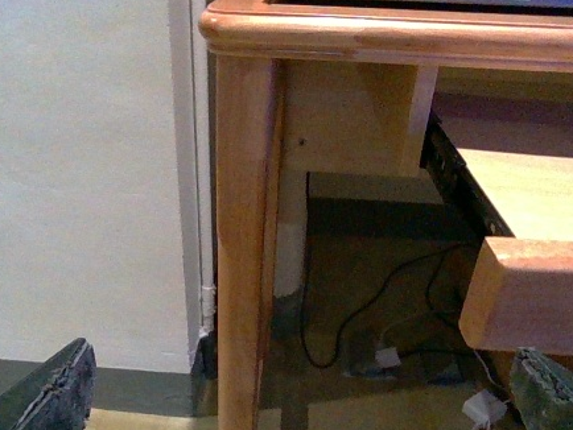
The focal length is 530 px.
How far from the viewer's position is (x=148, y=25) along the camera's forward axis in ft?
2.108

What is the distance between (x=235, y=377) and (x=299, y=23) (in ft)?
1.059

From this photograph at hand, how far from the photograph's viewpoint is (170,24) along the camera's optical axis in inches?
25.30

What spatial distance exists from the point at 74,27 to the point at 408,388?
0.842 meters

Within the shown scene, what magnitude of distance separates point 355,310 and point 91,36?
2.741 feet

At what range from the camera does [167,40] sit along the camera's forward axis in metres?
0.650

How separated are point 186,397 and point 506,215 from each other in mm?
776

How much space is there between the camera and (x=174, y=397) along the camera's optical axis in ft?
3.016

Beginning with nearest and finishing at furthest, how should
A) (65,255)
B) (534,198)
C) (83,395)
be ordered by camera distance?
(83,395)
(534,198)
(65,255)

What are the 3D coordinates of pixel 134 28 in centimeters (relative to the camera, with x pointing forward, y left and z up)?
(64.2, 18.5, 22.5)

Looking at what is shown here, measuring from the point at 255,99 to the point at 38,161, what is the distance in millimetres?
473

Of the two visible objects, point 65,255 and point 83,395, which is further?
point 65,255

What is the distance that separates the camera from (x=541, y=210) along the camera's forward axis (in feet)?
0.943

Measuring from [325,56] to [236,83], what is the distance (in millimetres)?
62

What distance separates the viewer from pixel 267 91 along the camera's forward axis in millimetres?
363

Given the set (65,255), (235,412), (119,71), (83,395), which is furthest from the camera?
(65,255)

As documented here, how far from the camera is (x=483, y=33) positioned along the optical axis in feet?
1.091

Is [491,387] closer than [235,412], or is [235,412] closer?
[235,412]

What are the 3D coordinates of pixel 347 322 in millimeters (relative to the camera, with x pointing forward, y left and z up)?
(1192, -138, -244)

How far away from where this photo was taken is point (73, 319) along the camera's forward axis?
2.772ft

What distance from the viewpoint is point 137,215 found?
0.758 meters

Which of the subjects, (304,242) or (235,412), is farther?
(304,242)

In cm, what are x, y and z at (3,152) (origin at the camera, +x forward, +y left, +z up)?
(70.6, 38.9, 8.7)
